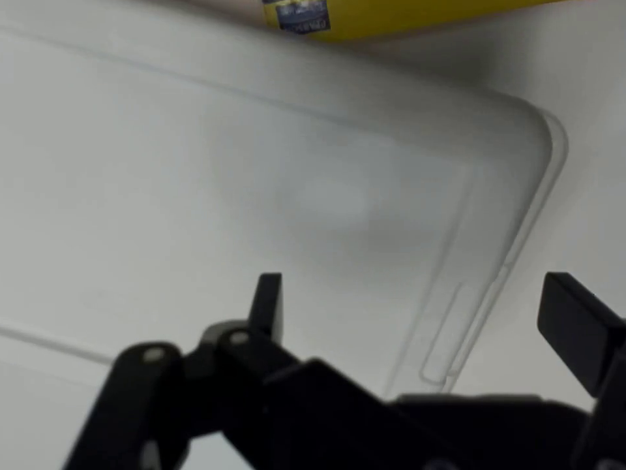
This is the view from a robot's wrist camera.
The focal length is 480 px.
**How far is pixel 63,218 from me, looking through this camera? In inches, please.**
8.6 inches

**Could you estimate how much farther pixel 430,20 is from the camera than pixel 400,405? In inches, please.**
5.5 inches

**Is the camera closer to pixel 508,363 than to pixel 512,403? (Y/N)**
N

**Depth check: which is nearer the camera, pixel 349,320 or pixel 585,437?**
pixel 585,437

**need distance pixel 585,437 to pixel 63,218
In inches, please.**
8.4 inches

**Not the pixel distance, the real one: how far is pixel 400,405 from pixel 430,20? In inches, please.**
7.9 inches

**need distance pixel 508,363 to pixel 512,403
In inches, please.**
11.0 inches

